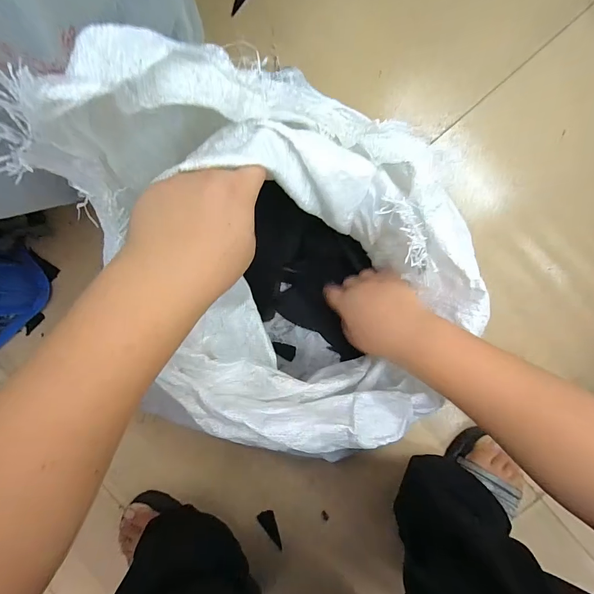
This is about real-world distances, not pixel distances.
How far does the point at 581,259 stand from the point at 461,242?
338 mm

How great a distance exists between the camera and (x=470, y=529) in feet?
1.522

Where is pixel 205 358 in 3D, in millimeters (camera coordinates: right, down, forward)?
(-85, 56, 303)

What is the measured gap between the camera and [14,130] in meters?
0.186

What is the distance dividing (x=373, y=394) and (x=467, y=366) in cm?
9.9

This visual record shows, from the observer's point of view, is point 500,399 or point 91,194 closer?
point 91,194

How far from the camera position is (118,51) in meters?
0.168

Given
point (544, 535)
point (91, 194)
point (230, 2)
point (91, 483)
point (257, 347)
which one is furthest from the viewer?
point (230, 2)

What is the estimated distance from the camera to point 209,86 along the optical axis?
205 millimetres

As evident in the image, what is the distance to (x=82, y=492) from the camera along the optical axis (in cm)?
16.7

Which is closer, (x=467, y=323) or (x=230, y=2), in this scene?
(x=467, y=323)

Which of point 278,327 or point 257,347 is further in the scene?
point 278,327

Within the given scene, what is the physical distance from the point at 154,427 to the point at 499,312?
0.546 meters

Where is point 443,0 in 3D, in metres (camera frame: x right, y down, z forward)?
(0.209, -0.427, 0.498)

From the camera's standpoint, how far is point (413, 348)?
320 millimetres

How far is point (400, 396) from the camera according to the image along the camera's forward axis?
350 millimetres

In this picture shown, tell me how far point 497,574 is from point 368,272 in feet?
1.354

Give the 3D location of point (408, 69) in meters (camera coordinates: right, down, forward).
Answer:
(0.161, -0.331, 0.502)

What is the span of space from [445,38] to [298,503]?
723 mm

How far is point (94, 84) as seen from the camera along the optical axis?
0.157m

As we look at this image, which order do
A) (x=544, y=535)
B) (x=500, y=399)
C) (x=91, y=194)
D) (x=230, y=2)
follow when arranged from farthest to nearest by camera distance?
(x=230, y=2) → (x=544, y=535) → (x=500, y=399) → (x=91, y=194)

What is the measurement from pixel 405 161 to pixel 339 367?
237 mm

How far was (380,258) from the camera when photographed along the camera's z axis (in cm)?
38.0
